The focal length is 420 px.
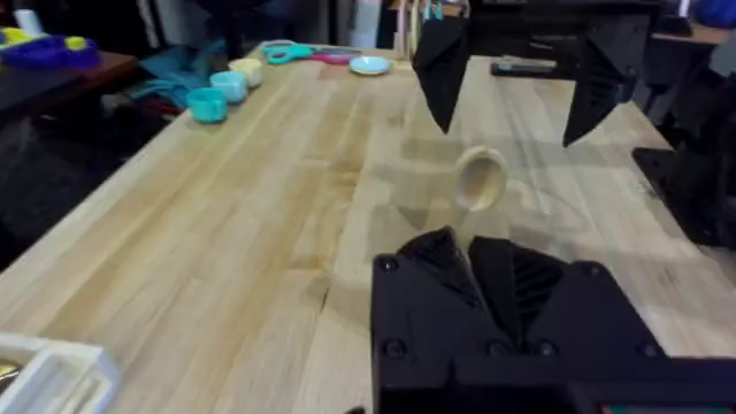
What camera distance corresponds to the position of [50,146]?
2.029 m

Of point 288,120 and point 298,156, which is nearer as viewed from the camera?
point 298,156

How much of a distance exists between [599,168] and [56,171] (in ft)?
7.081

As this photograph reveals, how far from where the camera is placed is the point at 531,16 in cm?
34.2

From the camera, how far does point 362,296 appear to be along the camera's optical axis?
39.1 centimetres

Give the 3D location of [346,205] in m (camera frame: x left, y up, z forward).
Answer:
(0.021, 0.007, 0.501)

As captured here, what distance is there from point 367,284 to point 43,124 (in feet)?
8.073

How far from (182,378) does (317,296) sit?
0.128 meters

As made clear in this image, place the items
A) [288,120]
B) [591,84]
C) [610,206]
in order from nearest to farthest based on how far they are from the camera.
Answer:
[591,84] < [610,206] < [288,120]

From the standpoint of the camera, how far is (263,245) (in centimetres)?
44.4

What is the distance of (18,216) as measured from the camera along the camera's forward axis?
163.6 centimetres

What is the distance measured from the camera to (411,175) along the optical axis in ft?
1.821

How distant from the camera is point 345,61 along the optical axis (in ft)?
2.878

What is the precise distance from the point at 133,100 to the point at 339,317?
2077 millimetres

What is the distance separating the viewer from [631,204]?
1.682 feet

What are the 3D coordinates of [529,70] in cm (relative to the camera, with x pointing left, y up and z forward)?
(-33.3, 28.4, 84.7)

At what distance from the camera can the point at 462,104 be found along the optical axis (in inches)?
28.81

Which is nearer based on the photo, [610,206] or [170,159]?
[610,206]

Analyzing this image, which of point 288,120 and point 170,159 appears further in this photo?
point 288,120

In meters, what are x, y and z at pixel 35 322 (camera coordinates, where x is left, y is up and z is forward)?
(0.284, -0.096, 0.361)

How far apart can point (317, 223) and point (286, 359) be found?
0.561 feet

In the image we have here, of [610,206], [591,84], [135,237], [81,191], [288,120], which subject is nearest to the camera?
[591,84]

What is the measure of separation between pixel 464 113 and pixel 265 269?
0.450 metres
